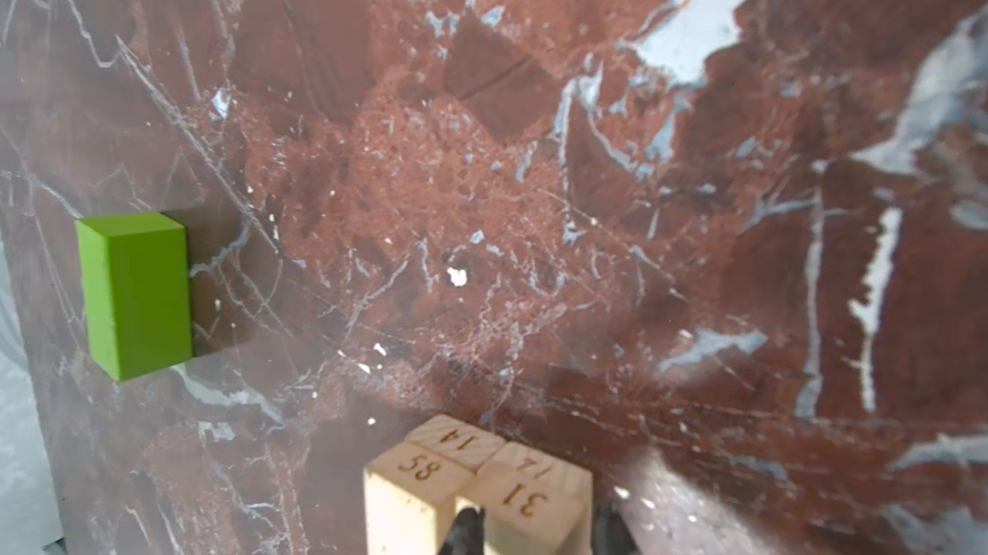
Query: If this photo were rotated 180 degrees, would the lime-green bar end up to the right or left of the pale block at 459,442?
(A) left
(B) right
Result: B
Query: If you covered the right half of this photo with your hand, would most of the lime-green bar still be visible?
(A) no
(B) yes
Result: B
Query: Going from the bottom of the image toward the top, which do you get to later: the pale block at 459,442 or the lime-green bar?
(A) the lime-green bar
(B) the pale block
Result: A
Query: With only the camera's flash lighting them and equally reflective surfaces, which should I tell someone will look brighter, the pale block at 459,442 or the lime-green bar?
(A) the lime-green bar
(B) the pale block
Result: B
